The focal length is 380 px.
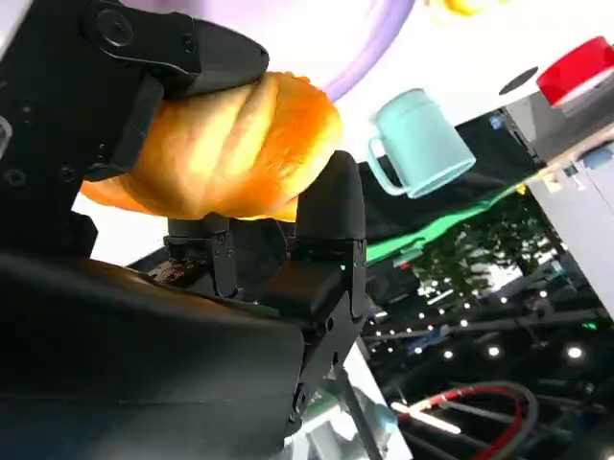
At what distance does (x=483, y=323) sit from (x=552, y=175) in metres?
3.34

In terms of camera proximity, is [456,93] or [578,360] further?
[578,360]

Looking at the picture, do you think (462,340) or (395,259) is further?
(462,340)

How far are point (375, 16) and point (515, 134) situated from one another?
36.11 inches

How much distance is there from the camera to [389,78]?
0.34m

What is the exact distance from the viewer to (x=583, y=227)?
210.8 cm

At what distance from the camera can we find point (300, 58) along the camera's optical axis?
9.48 inches

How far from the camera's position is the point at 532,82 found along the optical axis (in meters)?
0.57

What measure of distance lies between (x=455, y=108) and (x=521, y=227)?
3957 mm

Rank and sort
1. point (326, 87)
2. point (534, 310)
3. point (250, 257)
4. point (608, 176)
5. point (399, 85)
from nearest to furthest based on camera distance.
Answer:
point (326, 87) < point (399, 85) < point (250, 257) < point (608, 176) < point (534, 310)

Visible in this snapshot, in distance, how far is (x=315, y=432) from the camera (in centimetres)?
151.6

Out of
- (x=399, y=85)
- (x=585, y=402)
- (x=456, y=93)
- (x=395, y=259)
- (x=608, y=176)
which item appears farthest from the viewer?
(x=585, y=402)

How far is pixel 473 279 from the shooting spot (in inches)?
163.81

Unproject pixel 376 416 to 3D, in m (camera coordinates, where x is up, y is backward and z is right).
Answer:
(-0.738, -1.505, 0.279)

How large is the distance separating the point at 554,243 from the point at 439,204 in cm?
369.8

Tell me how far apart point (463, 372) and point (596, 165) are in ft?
12.41

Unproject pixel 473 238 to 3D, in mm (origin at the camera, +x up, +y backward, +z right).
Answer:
(-50, -4131, 1831)

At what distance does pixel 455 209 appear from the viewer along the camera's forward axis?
0.93m

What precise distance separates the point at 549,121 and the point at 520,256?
2.63 m

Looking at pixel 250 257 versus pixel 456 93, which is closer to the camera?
pixel 456 93

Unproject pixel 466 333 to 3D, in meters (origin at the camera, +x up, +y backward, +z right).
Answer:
(-1.307, -4.905, 2.090)

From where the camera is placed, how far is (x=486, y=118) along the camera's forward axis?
0.97 m

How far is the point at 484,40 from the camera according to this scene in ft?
1.17
